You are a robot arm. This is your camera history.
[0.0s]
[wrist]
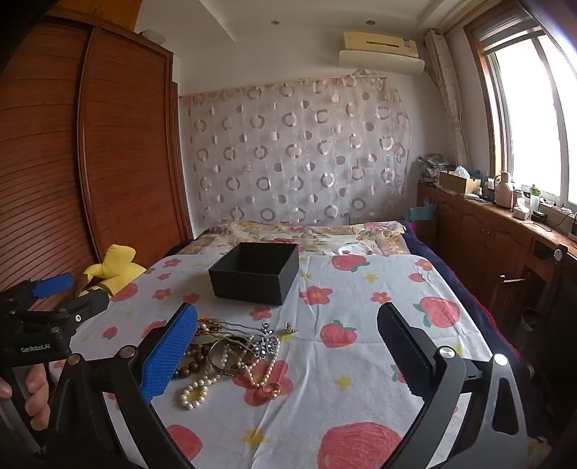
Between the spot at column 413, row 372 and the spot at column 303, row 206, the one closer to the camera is the spot at column 413, row 372.
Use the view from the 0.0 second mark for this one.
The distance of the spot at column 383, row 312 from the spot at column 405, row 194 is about 7.6 ft.
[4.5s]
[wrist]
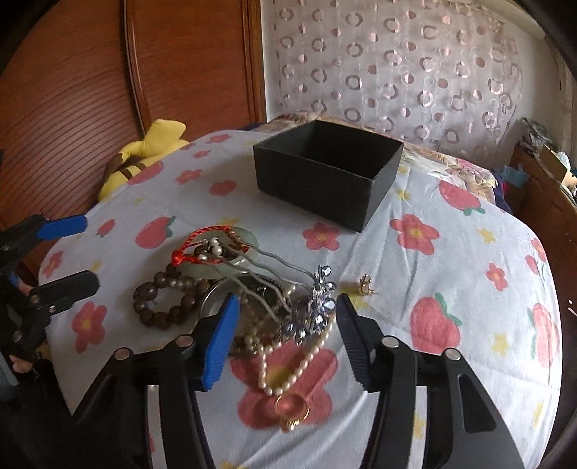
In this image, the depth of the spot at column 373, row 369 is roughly 0.2 ft.
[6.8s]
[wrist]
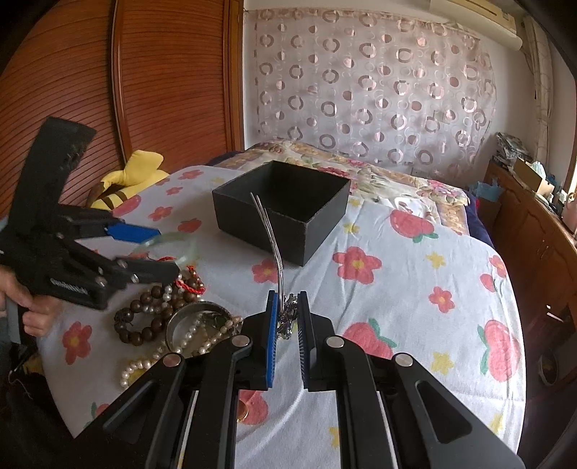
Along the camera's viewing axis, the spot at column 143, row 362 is 0.4 ft out.
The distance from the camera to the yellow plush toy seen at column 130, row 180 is 1.9 ft.
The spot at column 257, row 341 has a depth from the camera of 0.3 ft.
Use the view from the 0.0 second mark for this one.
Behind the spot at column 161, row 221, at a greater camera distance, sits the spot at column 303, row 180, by 3.1 ft.
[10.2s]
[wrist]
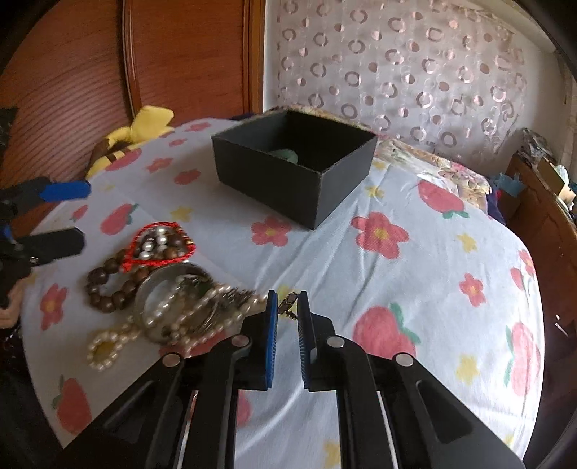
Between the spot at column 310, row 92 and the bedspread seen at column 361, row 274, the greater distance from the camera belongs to the spot at column 310, row 92.
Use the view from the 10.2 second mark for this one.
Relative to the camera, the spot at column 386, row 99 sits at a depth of 4.8 ft.
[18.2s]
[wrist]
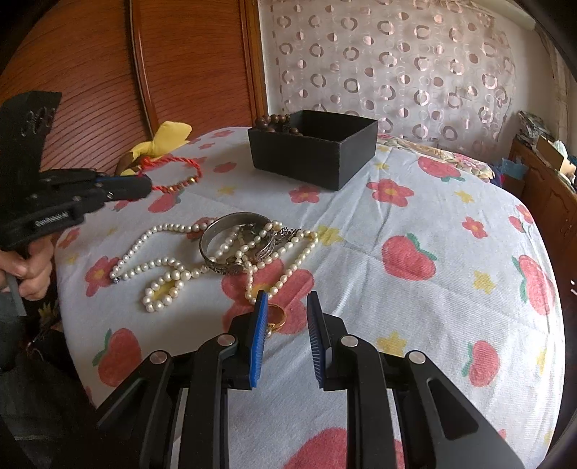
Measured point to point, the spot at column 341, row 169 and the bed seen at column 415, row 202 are 0.3 ft apart.
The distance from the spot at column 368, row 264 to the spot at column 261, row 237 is 0.3 ft.
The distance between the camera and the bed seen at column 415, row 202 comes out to 0.7 ft.
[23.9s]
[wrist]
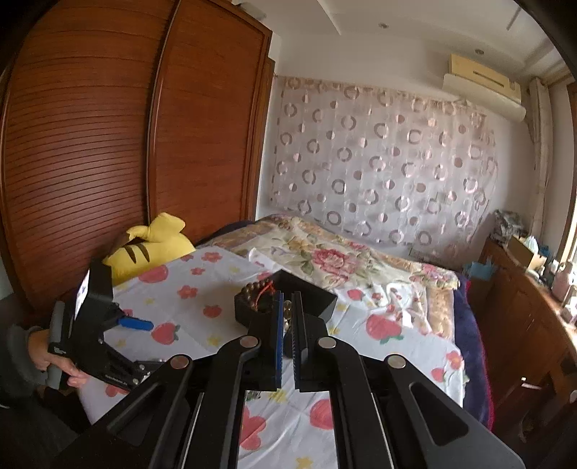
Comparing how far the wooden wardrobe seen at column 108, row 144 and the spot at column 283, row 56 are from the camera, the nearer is the wooden wardrobe seen at column 108, row 144.
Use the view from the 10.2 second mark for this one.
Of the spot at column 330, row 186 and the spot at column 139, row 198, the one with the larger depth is the spot at column 139, row 198.
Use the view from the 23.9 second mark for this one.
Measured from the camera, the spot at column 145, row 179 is 2.7 ft away.
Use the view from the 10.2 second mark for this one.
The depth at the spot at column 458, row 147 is 4.5 ft.
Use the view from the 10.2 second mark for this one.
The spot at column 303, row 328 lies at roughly 0.3 ft from the camera.
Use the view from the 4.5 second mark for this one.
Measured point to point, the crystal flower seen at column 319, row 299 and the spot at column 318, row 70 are 7.1 ft apart.
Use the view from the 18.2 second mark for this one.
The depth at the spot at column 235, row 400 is 0.3 ft.
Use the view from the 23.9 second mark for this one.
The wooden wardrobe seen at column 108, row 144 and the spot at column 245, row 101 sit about 2.8 ft from each other.
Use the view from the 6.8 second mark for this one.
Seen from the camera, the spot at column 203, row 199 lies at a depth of 1.1 ft.
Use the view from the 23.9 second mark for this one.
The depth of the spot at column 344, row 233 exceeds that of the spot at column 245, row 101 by 3.6 ft.
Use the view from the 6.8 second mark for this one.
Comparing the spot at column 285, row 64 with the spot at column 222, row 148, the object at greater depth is the spot at column 285, row 64.
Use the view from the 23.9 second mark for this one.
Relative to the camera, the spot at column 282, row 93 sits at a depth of 6.6 ft.
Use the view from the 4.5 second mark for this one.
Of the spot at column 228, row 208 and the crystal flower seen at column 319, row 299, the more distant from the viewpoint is the spot at column 228, row 208.
